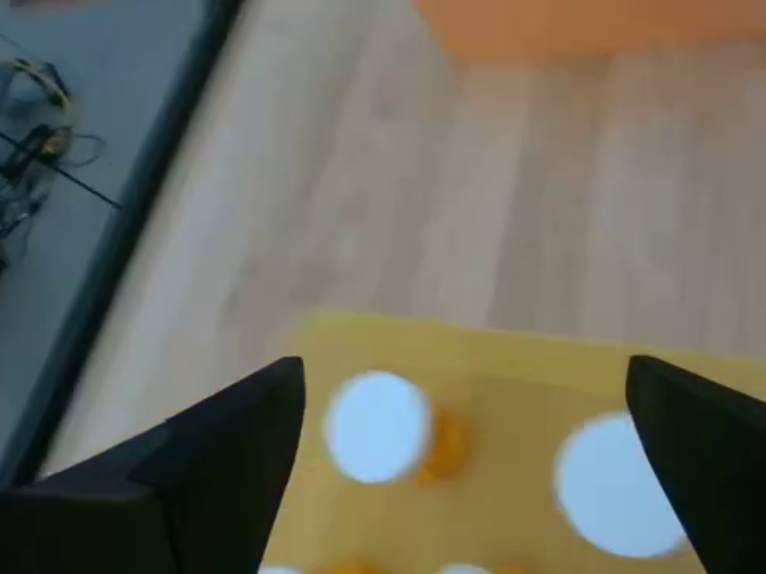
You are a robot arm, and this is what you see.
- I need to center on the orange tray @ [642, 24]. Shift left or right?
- Right.
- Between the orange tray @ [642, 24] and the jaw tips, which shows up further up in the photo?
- The orange tray @ [642, 24].
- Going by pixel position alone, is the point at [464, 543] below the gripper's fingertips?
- Yes.
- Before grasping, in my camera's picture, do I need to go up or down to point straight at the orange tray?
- Up.
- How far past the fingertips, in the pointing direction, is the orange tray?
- 0.228 m.
